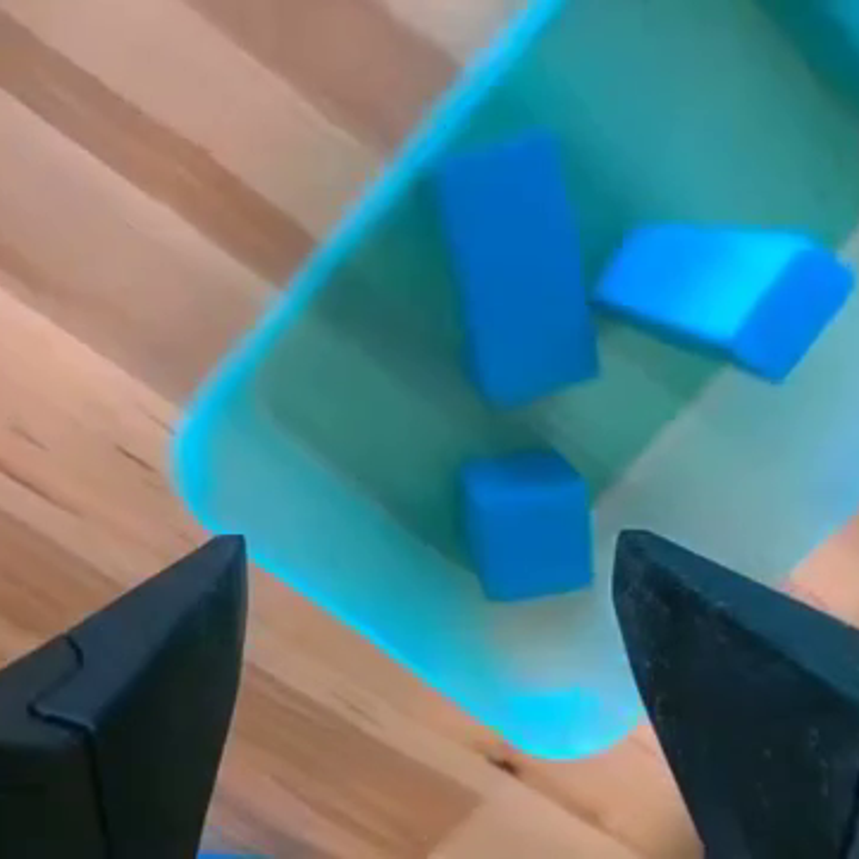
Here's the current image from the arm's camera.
Input: From the camera's perspective on the wrist, up or down to point at the teal bin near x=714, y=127?
Output: Up
Input: Which way should I jog the tool to line it up with the small blue block near x=523, y=487, left or right?
Output: Right
Input: The teal bin sideways from the fingers: how far?
Output: 3.4 in right
Input: By how much should the gripper move forward to bring its tips level with the small blue block near x=523, y=487?
Output: Roughly 3.7 in
